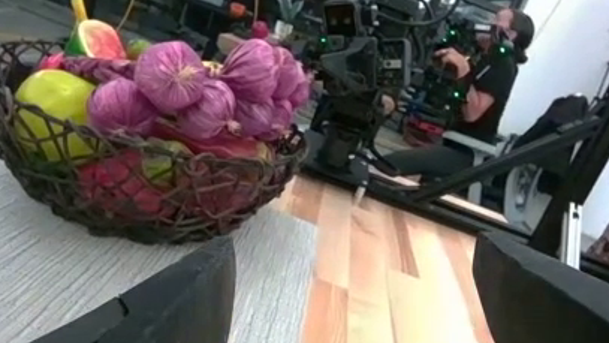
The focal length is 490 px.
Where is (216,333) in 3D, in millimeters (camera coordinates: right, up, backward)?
(-17, -30, -91)

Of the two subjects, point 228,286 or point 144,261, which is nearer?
point 228,286

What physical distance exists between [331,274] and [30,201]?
0.292m

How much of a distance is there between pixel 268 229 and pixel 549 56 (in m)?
4.500

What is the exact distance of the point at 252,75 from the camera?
0.390 metres

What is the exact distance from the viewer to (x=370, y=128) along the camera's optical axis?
0.744 meters

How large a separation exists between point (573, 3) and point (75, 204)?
15.694 ft

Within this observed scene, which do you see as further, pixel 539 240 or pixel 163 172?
pixel 539 240

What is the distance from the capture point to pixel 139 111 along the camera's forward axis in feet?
1.144

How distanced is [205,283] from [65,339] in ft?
0.085

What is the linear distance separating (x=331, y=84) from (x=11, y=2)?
17.454ft

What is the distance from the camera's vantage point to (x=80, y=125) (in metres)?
0.339

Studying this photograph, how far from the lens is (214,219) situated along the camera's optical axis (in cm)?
41.7

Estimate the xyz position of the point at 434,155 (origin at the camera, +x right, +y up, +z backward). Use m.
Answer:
(0.701, 0.088, -2.608)

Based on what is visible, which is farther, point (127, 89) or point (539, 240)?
point (539, 240)

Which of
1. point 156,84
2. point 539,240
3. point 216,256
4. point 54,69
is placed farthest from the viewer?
point 539,240

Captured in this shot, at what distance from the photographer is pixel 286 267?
0.485m

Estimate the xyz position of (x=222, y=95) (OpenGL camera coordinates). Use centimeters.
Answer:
(-6.3, 5.8, -36.9)

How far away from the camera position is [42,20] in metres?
4.684

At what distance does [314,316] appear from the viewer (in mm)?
425

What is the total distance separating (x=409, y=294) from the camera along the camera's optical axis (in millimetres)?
525

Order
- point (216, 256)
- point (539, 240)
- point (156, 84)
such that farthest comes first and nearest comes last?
1. point (539, 240)
2. point (156, 84)
3. point (216, 256)

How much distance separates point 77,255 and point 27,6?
5.356 m
